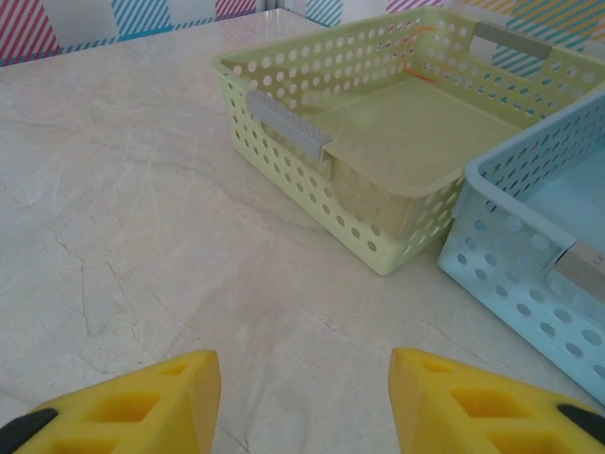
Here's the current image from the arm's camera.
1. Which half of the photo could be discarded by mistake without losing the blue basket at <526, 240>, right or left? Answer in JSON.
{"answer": "left"}
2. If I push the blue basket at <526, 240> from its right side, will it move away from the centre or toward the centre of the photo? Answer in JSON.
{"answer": "toward the centre"}
